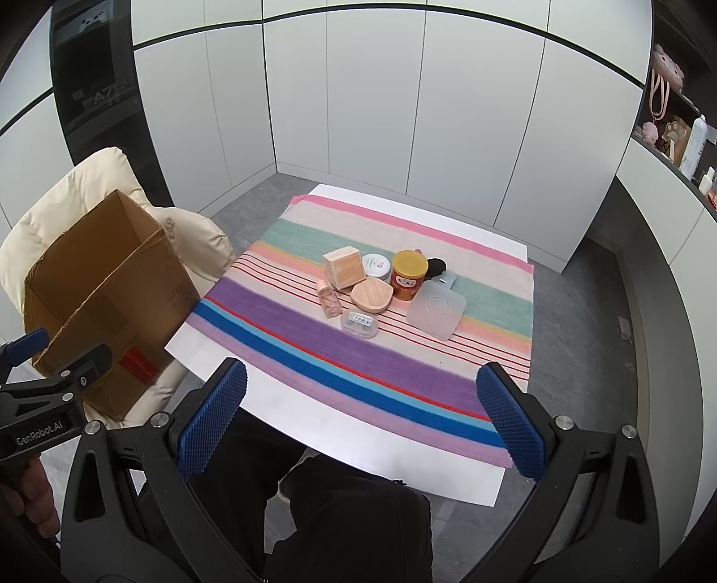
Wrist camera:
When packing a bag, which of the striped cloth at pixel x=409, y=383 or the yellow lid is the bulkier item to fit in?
the striped cloth
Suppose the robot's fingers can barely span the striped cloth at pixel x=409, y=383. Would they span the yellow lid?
yes
